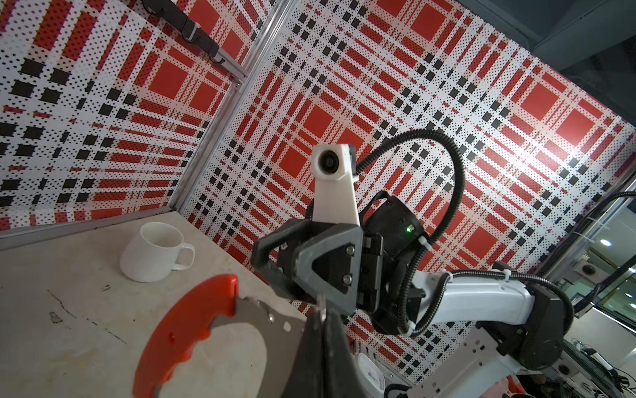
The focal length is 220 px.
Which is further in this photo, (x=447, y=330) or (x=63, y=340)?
(x=447, y=330)

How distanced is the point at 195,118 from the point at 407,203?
2.149 ft

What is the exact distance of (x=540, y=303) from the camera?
1.031 feet

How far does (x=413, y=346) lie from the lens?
0.720 metres

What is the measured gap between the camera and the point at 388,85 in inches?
25.36

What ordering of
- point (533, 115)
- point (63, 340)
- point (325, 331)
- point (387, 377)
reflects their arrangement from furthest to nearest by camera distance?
point (387, 377)
point (533, 115)
point (63, 340)
point (325, 331)

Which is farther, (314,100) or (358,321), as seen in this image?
(358,321)

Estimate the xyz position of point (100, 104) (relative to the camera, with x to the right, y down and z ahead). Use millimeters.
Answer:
(-418, -162, 419)

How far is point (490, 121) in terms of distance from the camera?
0.620 m

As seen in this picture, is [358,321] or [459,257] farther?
[358,321]

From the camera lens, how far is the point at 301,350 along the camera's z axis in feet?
0.231

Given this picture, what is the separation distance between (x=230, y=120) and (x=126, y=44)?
324 millimetres

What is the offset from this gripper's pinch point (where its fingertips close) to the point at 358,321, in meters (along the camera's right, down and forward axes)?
(0.117, 0.331, 0.639)

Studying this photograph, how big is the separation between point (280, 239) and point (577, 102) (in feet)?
2.830

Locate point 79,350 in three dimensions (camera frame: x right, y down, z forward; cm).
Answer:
(-35.0, 20.6, 32.1)

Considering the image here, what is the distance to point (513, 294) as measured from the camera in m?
0.321

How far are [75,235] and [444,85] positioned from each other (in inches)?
36.67

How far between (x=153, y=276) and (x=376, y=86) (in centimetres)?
70.3

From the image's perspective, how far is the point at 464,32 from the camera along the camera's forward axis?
60.3 centimetres

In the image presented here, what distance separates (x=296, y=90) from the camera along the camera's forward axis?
0.680 metres

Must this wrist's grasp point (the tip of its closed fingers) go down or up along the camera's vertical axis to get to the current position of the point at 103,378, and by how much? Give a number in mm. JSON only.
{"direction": "down", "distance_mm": 186}

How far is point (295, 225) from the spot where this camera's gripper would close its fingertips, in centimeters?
10.4

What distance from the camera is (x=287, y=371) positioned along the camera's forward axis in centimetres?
13.0

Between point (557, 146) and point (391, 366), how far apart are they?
778 millimetres

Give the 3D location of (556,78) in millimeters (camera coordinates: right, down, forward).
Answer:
(617, -292, 588)

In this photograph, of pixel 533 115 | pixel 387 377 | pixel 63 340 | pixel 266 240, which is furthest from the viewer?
pixel 387 377

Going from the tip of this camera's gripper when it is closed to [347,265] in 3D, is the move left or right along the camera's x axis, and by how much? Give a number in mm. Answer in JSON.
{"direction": "right", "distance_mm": 21}
